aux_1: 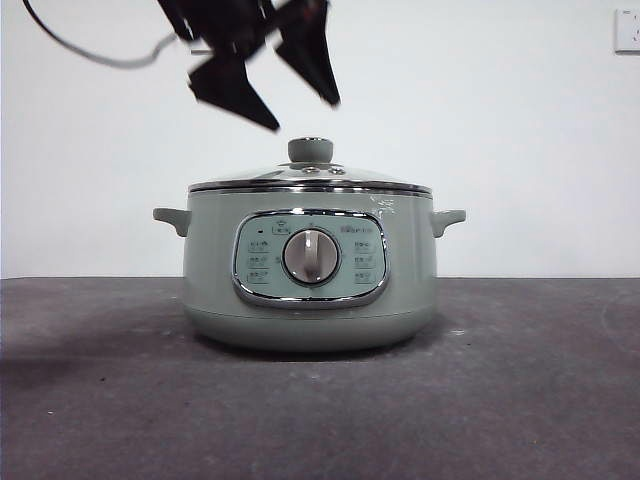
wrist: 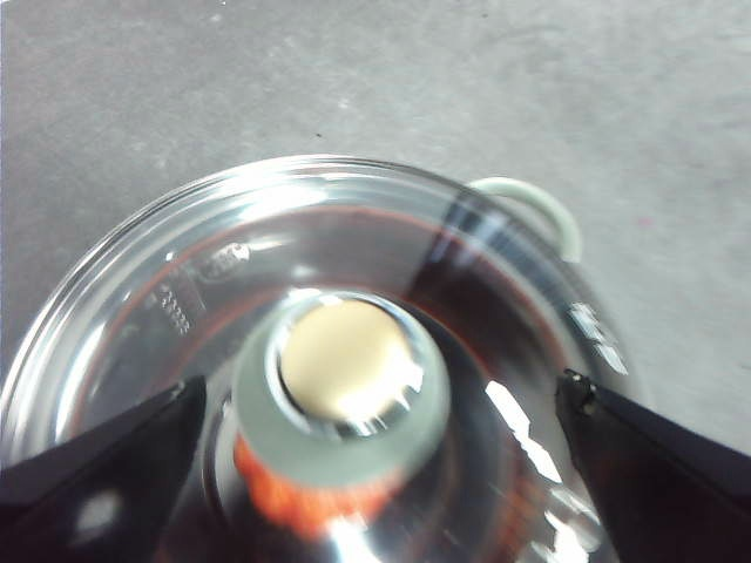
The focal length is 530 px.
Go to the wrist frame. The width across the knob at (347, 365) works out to 3.9 cm.
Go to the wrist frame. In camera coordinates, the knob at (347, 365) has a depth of 16.0 cm.
